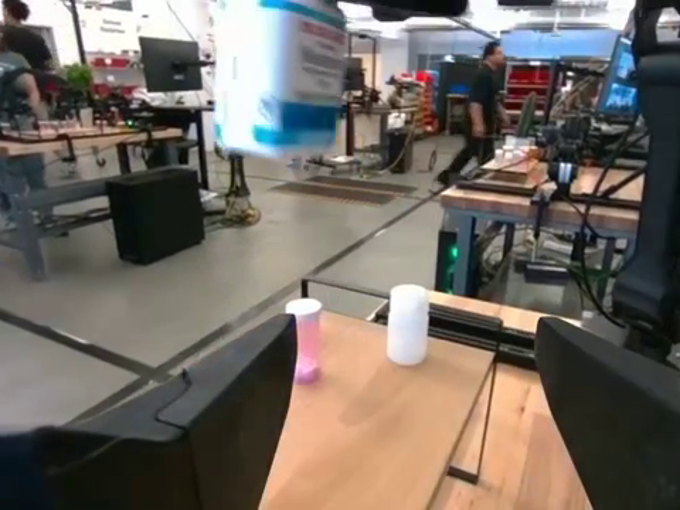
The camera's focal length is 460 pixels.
- fingertips → the white bottle at (282, 36) (millimetres): 141
